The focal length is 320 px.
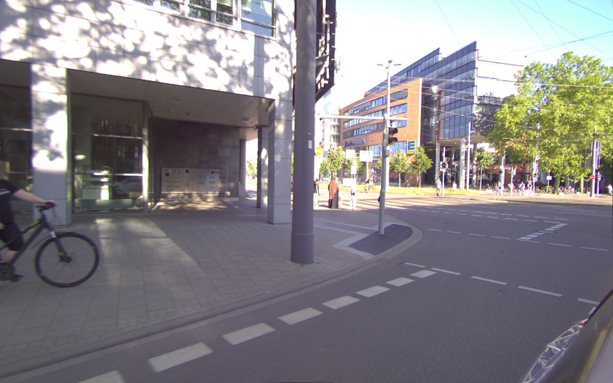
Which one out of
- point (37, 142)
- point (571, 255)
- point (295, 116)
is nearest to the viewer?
point (295, 116)

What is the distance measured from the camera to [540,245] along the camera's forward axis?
7.90 meters

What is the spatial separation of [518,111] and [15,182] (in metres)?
59.0

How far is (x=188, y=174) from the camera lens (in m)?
17.7

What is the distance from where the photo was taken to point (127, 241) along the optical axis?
265 inches

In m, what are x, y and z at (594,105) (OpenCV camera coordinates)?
(39.09, -10.60, 42.34)

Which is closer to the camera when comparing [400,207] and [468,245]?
[468,245]

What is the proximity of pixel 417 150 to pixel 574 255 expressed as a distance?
68162 mm

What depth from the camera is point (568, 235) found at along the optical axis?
9.52m

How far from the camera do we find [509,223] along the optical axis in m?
12.4

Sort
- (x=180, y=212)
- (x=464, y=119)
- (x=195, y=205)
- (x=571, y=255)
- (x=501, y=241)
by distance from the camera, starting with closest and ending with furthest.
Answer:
(x=571, y=255)
(x=501, y=241)
(x=180, y=212)
(x=195, y=205)
(x=464, y=119)

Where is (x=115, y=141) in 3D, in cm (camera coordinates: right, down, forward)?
(-950, -225, 1614)

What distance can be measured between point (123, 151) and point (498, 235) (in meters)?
16.8

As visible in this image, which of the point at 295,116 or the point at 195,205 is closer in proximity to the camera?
the point at 295,116

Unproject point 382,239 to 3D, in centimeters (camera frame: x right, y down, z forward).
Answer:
(216, 135, 855)

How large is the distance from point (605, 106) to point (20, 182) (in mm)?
58618

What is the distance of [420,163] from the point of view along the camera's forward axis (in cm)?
6269

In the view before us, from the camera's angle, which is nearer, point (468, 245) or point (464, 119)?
point (468, 245)

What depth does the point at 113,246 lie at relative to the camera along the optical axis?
625cm

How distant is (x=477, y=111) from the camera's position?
5855 cm

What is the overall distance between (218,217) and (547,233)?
10595mm

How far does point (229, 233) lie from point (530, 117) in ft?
176

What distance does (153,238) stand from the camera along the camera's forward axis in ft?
23.3
